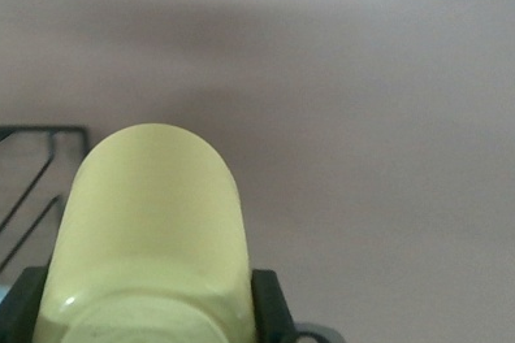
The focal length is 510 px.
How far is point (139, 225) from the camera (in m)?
0.148
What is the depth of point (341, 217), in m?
0.371
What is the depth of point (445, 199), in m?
0.357
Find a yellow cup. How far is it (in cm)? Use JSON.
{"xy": [145, 335], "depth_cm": 12.8}
